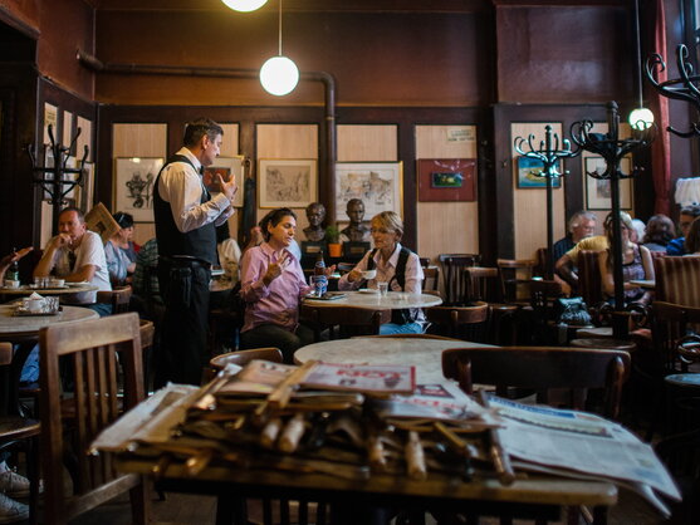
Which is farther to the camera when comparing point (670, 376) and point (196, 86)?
point (196, 86)

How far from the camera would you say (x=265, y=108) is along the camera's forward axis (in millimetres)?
8080

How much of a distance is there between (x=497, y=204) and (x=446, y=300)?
1.48m

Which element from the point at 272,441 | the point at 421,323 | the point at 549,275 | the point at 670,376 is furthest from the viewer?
the point at 549,275

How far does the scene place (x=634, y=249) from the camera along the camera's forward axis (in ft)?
17.8

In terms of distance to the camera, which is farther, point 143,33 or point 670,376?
point 143,33

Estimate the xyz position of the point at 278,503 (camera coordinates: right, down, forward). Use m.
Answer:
(-0.32, 1.07, 2.61)

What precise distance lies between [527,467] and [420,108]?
25.5 ft

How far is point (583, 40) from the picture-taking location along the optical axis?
26.8 ft

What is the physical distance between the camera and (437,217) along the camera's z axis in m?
8.17

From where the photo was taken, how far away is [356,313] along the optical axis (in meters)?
3.37

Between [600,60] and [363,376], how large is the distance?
850 centimetres

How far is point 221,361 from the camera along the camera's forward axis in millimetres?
1795

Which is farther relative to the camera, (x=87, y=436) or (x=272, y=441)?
(x=87, y=436)

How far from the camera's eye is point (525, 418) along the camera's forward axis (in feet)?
3.43

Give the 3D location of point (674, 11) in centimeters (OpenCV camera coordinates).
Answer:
(431, -333, 785)

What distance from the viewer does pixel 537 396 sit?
1697 mm

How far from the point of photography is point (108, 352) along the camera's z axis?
1587 mm

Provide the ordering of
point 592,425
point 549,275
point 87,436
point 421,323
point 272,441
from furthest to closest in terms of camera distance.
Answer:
1. point 549,275
2. point 421,323
3. point 87,436
4. point 592,425
5. point 272,441

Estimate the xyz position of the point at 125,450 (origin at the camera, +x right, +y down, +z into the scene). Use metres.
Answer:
(-0.34, 0.28, 0.88)

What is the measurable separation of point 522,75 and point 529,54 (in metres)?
0.31

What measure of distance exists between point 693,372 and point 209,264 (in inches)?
117

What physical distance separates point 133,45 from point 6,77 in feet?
7.04
